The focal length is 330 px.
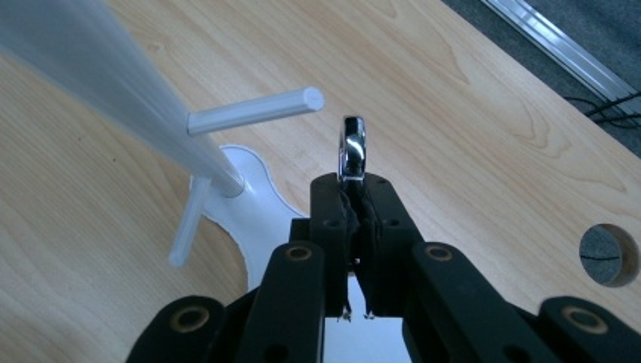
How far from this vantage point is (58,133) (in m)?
0.250

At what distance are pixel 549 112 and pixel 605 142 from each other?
5.3 cm

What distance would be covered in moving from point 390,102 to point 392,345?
7.22 inches

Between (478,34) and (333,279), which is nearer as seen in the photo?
(333,279)

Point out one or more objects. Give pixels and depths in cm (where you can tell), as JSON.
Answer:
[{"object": "short side peg", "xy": [257, 109], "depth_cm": 9.9}, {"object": "post", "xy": [114, 91], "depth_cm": 8.0}, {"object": "shiny metal ring", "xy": [353, 152]}]

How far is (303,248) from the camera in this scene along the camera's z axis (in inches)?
2.92

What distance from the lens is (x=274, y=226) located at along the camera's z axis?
23.7 cm

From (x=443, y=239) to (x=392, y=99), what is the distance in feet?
0.390

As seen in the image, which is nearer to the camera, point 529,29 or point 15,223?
point 15,223

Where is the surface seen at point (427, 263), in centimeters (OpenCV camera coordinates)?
(2.2, 1.7, 6.7)

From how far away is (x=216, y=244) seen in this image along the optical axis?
24.2 cm

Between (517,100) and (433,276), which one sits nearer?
(433,276)

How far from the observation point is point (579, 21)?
0.978 meters

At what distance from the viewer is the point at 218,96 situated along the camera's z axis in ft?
0.860

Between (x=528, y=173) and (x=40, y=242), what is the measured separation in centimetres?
37.6

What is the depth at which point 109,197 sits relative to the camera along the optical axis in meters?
0.244

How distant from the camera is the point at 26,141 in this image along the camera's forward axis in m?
0.248

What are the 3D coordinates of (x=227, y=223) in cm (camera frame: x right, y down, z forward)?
(-6.5, 3.0, 23.2)
